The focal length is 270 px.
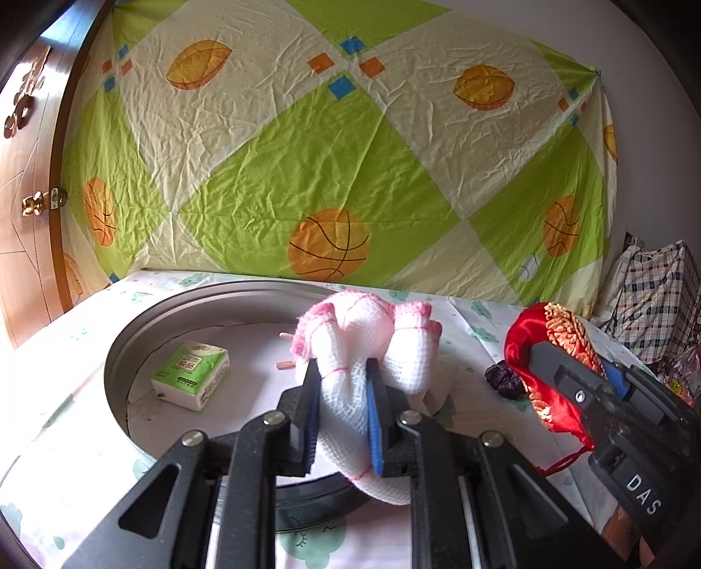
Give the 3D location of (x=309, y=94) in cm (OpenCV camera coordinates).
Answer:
(-5.7, -34.9, 35.4)

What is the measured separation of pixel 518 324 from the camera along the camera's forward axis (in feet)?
0.372

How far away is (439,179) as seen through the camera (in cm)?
42.2

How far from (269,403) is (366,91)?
1.576 feet

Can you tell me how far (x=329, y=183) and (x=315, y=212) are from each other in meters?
0.057

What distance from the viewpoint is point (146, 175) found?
387 millimetres

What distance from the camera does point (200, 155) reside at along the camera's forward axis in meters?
0.386

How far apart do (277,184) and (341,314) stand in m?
0.379

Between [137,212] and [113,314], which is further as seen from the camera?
[137,212]

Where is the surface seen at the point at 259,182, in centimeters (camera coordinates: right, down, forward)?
(-14.4, -20.3, 41.6)

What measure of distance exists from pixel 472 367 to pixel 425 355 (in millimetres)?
249

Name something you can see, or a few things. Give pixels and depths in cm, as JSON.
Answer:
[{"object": "tray", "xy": [132, 345], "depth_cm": 19.1}]

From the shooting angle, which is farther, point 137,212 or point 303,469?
point 137,212

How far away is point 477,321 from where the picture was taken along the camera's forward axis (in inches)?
17.43

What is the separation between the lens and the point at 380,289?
1.710ft

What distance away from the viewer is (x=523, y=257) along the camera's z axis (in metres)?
0.501

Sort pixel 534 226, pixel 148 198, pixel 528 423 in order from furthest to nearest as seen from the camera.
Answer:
pixel 534 226 → pixel 148 198 → pixel 528 423

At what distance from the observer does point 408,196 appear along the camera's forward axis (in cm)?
43.5
